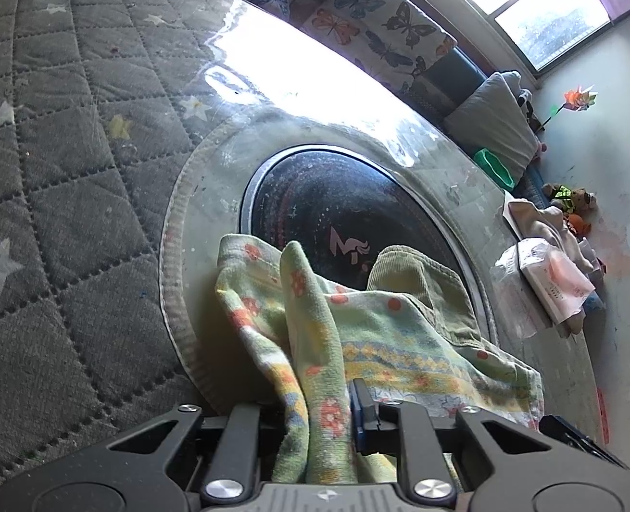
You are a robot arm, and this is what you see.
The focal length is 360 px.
the camera and pixel 560,118 less than 3 metres apart?
1) Yes
2) No
=> 1)
Camera-to-pixel 492,151 range?
1) 1.743 metres
2) 1.141 metres
3) 2.663 metres
=> 1)
Let me know the depth of pixel 110,421.
1) 0.226 metres
2) 0.157 metres
3) 0.108 metres
=> 3)
Could you estimate how far pixel 158,202 is from the camera?
1) 0.024 metres
2) 0.046 metres
3) 0.171 metres
4) 0.089 metres
=> 3)
